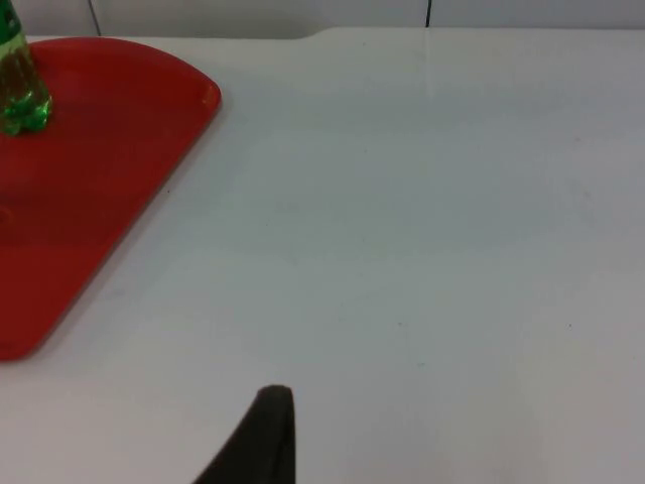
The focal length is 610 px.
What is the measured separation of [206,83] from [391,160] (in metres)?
0.207

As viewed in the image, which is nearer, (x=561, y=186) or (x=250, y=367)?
(x=250, y=367)

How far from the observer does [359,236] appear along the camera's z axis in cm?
51.4

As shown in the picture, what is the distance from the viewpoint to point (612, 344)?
44.2cm

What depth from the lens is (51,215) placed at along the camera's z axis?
21.04 inches

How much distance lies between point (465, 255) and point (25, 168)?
15.94 inches

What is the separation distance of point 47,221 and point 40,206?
22 millimetres

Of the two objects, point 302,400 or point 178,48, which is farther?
point 178,48

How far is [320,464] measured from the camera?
1.282 feet

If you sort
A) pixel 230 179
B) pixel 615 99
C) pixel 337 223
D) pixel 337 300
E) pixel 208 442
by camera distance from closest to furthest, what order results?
pixel 208 442 < pixel 337 300 < pixel 337 223 < pixel 230 179 < pixel 615 99

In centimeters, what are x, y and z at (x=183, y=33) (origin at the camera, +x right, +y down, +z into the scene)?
(-16.6, -27.4, 74.9)

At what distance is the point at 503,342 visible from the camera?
0.445 m

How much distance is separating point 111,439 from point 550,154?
0.443 metres

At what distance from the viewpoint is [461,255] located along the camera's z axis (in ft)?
1.634

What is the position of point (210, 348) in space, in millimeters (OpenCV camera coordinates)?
(-81, 65, 448)

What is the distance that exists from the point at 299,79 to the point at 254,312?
0.998ft

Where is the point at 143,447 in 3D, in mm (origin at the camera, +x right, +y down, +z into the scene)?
(-115, 122, 401)

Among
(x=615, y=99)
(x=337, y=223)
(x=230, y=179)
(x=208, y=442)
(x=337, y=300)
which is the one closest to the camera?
(x=208, y=442)

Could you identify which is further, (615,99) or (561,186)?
(615,99)

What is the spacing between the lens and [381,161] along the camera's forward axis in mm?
573

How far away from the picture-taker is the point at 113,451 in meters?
0.400

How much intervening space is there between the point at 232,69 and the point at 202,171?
16.6 cm

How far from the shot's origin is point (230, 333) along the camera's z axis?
456 mm
